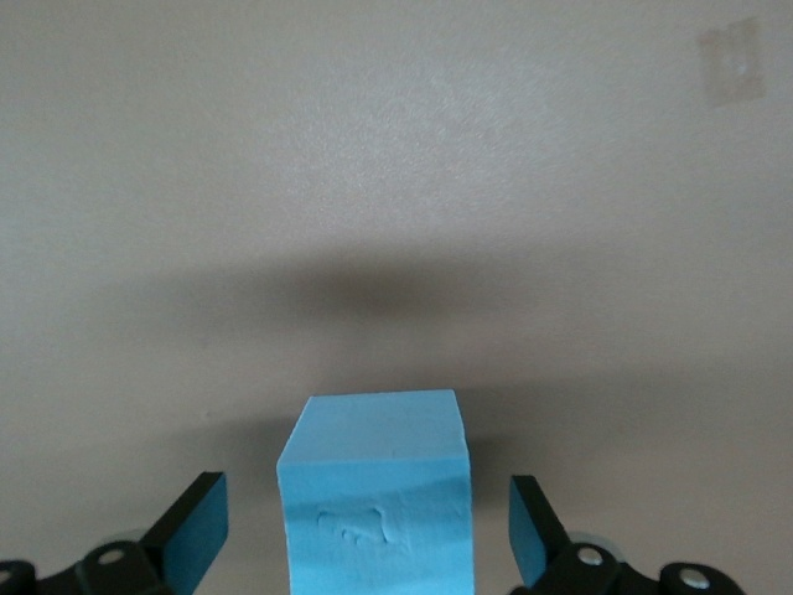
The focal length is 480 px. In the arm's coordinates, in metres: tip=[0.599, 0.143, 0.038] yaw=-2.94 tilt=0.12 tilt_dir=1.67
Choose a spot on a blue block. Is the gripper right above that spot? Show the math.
Blue block: pixel (373, 465)
Spot straight below the gripper: (370, 484)
Gap right in the image ~ 0.002 m
Gap up in the image ~ 0.017 m
Image right, in the arm's axes = (cos(yaw), sin(yaw)) = (cos(-2.94), sin(-2.94)) = (-0.980, -0.200)
Image up, in the arm's axes = (-sin(yaw), cos(yaw)) = (0.200, -0.980)
Move = gap right * image right + gap up * image up = 0.002 * (-0.980, -0.200) + 0.017 * (0.200, -0.980) = (0.001, -0.017) m
Goal = tip + move = (0.599, 0.143) + (0.001, -0.017) = (0.600, 0.126) m
Distance to move = sqrt(0.001**2 + (-0.017)**2) = 0.017 m
Lined up (within 0.02 m)? 0.017 < 0.02, so yes
